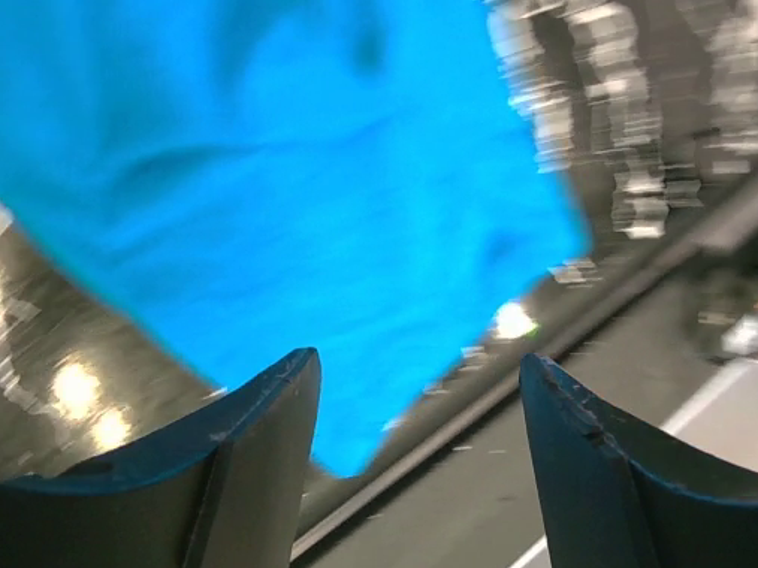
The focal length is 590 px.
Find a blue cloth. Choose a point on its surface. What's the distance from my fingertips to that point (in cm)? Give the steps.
Where the fingertips would meet: pixel (419, 362), depth ≈ 14.9 cm
Blue cloth: pixel (247, 124), depth ≈ 21.1 cm
Ahead = object depth - fingertip depth = 21.1 - 14.9 = 6.2 cm
Right of the fingertips ≈ -6.3 cm
Down from the fingertips ≈ -7.8 cm
Straight-line distance = √(ahead² + right² + down²) = √(6.2² + (-6.3)² + (-7.8)²) = 11.8 cm
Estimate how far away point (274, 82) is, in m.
0.211
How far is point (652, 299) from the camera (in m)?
0.378
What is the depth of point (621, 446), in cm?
8.5
